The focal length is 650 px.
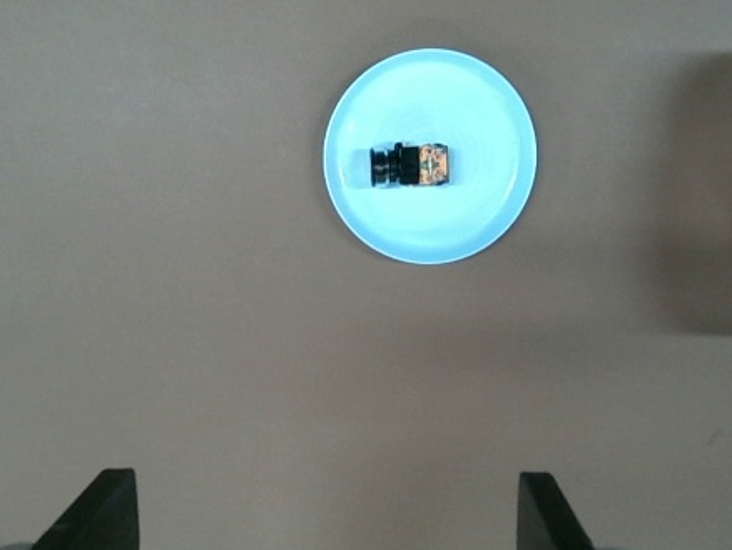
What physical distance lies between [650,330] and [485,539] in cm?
26.3

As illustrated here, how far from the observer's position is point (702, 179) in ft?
1.912

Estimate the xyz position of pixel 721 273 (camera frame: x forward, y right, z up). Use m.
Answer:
(0.599, 0.331, 0.002)

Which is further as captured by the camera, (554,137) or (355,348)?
(355,348)

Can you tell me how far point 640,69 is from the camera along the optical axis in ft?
1.854

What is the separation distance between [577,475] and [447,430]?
0.138 meters

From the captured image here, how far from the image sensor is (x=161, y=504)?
0.647 metres

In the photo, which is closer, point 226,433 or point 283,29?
point 283,29

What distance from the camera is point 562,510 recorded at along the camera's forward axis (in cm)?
13.1

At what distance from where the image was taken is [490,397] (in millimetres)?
624

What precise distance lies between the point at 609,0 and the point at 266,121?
31.7 centimetres

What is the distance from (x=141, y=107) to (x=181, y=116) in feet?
0.119

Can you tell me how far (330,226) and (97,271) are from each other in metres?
0.221

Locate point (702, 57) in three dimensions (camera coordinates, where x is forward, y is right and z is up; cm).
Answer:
(56.3, 29.7, 19.2)

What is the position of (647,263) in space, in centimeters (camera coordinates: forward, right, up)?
(59.8, 26.1, 1.1)

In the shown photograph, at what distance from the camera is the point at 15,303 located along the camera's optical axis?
0.608 m

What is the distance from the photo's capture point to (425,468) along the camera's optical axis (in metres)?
0.638

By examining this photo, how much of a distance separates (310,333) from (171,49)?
0.931 feet

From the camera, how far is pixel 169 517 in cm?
64.9

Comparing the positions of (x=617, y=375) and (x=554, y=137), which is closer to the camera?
(x=554, y=137)

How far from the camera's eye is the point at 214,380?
0.622 metres
